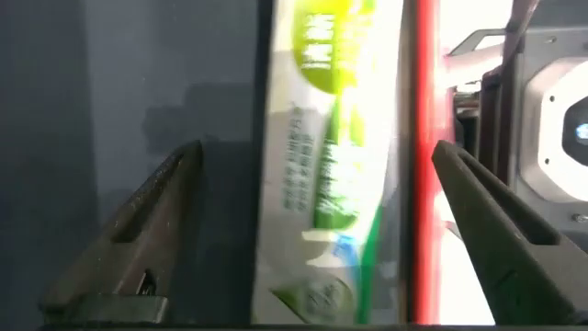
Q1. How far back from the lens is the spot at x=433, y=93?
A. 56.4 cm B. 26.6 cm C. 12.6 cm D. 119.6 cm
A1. C

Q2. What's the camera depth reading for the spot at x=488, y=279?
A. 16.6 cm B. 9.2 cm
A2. B

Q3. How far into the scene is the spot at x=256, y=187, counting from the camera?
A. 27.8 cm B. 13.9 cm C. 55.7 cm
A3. B

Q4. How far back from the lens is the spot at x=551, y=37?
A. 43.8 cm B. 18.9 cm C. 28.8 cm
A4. C

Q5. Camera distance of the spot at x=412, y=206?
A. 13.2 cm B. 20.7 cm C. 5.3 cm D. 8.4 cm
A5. A

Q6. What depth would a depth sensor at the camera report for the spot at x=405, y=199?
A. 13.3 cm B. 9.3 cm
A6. A

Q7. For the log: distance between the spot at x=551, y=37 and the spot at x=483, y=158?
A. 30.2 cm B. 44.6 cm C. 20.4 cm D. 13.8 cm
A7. D

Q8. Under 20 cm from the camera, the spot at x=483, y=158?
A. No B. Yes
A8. A

